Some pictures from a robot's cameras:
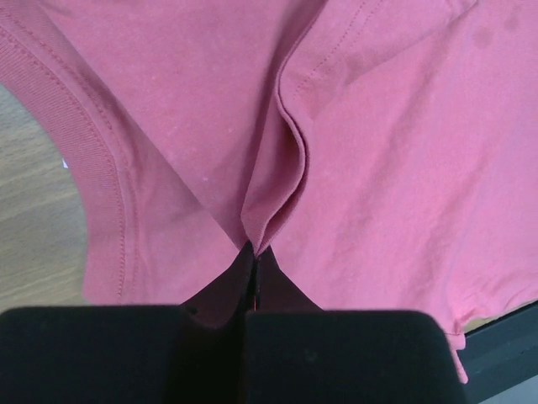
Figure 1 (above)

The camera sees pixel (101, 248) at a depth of 0.19 meters.
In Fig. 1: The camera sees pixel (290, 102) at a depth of 0.18 meters.
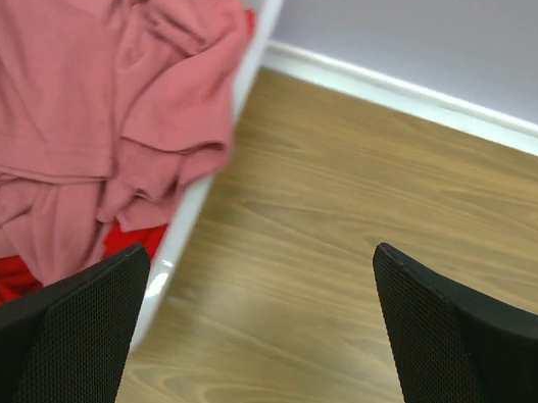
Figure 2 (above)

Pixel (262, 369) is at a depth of 0.34 meters.
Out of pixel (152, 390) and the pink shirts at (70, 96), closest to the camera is the pink shirts at (70, 96).
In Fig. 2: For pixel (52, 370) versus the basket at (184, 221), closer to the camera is pixel (52, 370).
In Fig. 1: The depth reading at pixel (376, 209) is 0.23 meters.
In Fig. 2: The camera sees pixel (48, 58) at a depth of 0.27 meters.
